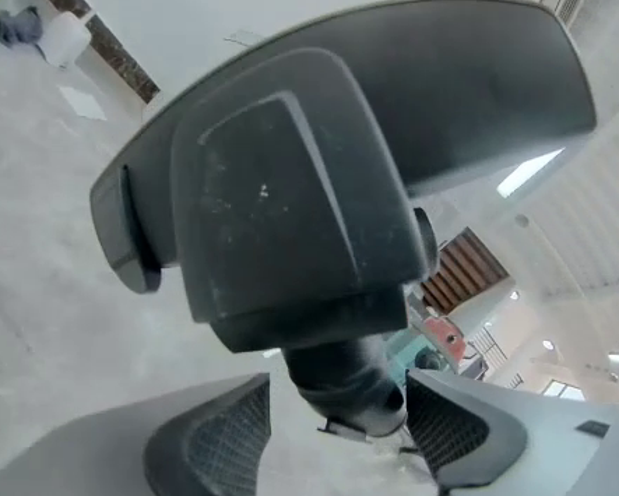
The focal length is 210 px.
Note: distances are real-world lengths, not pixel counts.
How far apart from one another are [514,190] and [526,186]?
16.6 centimetres

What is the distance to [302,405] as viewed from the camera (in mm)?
316

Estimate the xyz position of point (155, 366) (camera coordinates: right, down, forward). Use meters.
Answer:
(-0.155, 0.111, 0.169)

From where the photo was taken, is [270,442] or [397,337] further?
[397,337]

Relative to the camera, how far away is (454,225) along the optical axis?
3.673 metres

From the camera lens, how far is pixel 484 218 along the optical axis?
3028mm

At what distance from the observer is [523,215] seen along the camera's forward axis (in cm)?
193.5

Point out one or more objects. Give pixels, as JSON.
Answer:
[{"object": "nozzle", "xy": [273, 218]}]

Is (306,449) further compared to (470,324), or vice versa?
(470,324)

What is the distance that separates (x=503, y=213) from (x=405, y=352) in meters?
3.260

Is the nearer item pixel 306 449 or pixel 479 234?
pixel 306 449

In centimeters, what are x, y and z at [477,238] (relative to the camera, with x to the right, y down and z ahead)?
(318.9, -25.9, 330.6)

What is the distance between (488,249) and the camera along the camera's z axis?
3.101 metres

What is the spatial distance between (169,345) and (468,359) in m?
4.308

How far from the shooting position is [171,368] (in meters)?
0.183

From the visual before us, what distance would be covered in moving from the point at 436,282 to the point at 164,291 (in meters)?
5.242

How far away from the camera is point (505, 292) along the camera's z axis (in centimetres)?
278.0

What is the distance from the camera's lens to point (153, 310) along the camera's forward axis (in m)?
0.221
